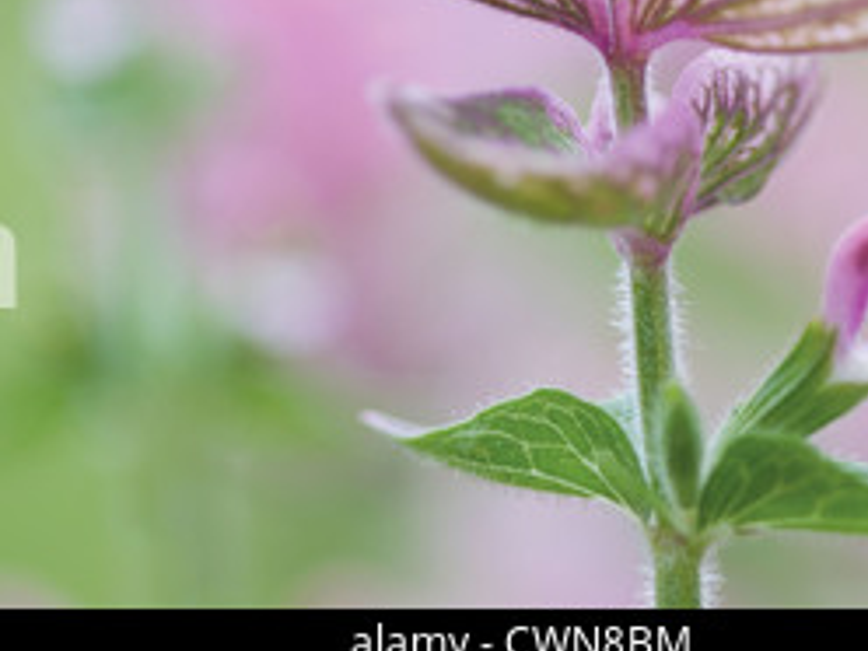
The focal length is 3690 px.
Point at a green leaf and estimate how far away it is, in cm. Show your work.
Position in the image: (537, 449)
Opposite edges: (365, 418), (642, 470)
Apparent span = √((642 - 365)² + (470 - 418)²) = 282 px
Actual span ≈ 2.1 cm
Depth = focal length · actual span / apparent span = 3690 · 2.1 / 282 = 27.5 cm
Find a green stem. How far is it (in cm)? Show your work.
Position in the image: (652, 383)
Opposite edges: (624, 68), (673, 607)
Apparent span = √((673 - 624)² + (607 - 68)²) = 541 px
Actual span ≈ 3.9 cm
Depth = focal length · actual span / apparent span = 3690 · 3.9 / 541 = 26.6 cm
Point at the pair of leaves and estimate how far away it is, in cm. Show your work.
Position in the image: (631, 166)
Opposite edges: (425, 159), (803, 127)
Apparent span = √((803 - 425)² + (159 - 127)²) = 379 px
Actual span ≈ 2.6 cm
Depth = focal length · actual span / apparent span = 3690 · 2.6 / 379 = 25.3 cm
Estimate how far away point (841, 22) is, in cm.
26.2
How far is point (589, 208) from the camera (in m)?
0.248
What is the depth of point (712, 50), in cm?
27.2
